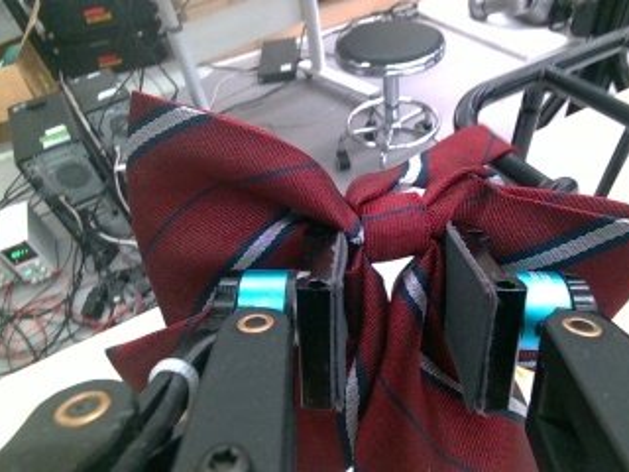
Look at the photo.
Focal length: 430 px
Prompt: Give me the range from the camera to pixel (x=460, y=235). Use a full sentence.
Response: Seen from the camera, pixel (x=460, y=235) lies at a depth of 8.3 centimetres.

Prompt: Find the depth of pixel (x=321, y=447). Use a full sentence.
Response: Pixel (x=321, y=447) has a depth from the camera of 8.8 centimetres.

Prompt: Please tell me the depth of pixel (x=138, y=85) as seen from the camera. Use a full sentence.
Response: The distance from the camera to pixel (x=138, y=85) is 235.1 centimetres.

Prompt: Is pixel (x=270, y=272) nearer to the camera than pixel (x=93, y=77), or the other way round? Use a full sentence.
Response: Looking at pixel (x=93, y=77) and pixel (x=270, y=272), what sits nearer the lens is pixel (x=270, y=272).

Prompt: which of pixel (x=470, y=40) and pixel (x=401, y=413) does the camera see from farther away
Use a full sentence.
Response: Of the two, pixel (x=470, y=40) and pixel (x=401, y=413), the farther is pixel (x=470, y=40).

